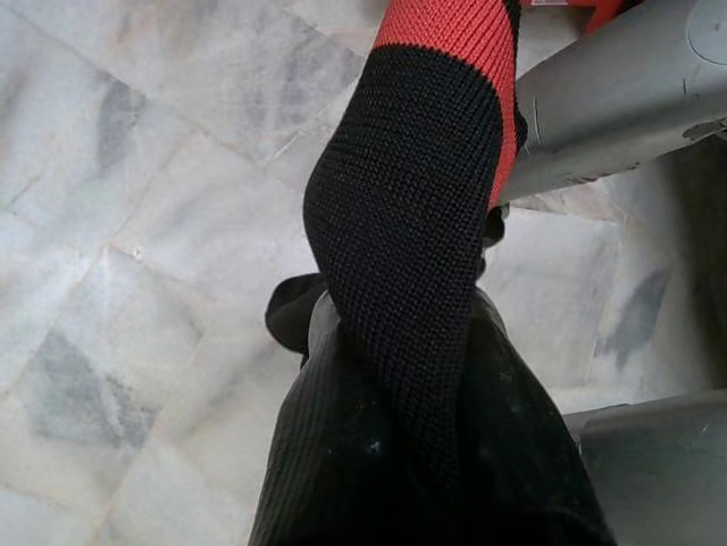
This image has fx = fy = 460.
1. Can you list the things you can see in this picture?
There is a black and red knitted fabric item, dark gripper fingers, grey tube-like parts, something red at the top edge, and a pale tiled floor with grey veining.
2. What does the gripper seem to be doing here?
It seems to be holding or reaching around a piece of knitted fabric above the floor.
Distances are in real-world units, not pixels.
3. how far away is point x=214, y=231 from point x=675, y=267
0.897 m
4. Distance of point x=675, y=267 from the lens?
0.918 m
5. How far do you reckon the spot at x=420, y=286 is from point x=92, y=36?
1.069 m
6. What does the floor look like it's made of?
The floor looks like it is made of marble or marble-patterned tiles.
